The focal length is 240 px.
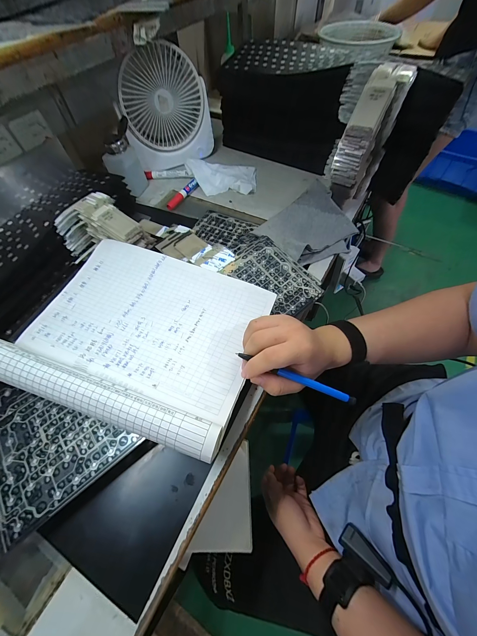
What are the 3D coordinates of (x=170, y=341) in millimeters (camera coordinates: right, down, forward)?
(-85, 30, 299)

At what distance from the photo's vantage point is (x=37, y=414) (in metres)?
0.276

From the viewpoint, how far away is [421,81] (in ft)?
1.158

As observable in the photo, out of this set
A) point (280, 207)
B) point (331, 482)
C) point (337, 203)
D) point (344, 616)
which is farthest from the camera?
point (280, 207)

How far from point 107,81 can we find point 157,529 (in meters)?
0.868

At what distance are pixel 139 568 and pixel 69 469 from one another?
115 millimetres

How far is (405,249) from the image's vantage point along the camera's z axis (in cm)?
164.3

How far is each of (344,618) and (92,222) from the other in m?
0.650

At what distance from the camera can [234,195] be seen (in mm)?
523

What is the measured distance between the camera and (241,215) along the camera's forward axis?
48.8 centimetres

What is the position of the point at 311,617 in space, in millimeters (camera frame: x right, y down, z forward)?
(121, 498, 399)

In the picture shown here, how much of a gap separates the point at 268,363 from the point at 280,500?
328mm

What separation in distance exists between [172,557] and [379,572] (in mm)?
297

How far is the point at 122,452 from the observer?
0.251m

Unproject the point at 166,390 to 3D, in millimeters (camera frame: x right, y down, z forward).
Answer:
(-81, 81, 267)

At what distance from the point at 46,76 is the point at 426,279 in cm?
191.2

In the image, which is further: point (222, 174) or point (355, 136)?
point (222, 174)

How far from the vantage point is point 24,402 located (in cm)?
28.6

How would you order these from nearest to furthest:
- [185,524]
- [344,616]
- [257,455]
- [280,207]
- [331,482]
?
1. [185,524]
2. [344,616]
3. [331,482]
4. [280,207]
5. [257,455]

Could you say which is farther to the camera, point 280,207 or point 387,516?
point 280,207

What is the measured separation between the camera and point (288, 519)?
39.1 centimetres

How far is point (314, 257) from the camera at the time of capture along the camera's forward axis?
16.16 inches

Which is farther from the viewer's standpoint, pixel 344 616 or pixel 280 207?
pixel 280 207
